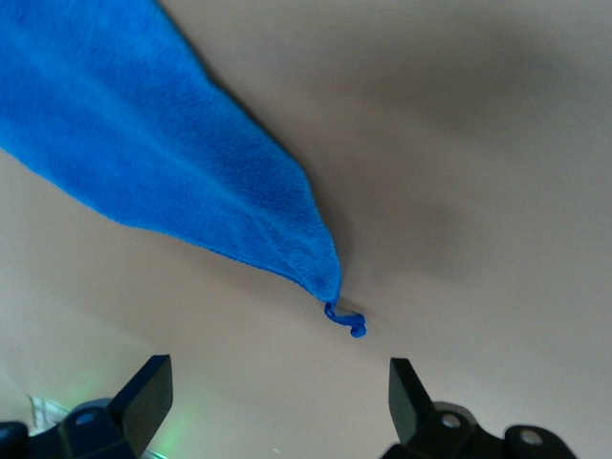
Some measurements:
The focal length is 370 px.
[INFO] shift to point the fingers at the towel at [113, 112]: left: 9cm, then up: 12cm
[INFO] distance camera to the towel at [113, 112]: 20cm
